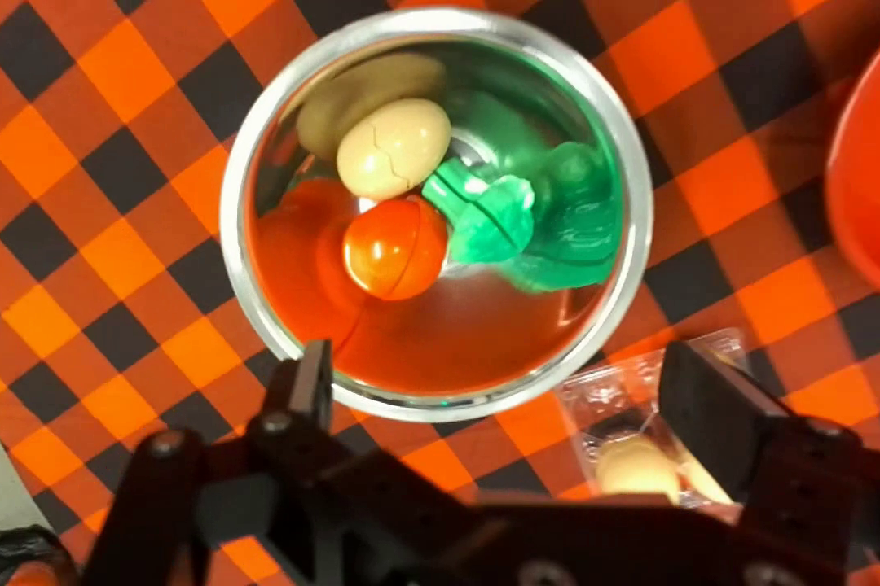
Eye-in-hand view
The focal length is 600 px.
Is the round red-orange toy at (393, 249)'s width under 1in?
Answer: No.
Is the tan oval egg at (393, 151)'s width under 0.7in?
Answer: No.
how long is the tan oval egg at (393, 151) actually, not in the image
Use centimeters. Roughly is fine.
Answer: 6cm.
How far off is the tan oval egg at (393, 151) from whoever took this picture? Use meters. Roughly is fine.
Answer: 0.30m.
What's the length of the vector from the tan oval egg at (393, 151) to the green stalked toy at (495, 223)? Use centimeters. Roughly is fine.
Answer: 6cm.
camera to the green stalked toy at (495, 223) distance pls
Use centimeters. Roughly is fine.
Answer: 31cm.
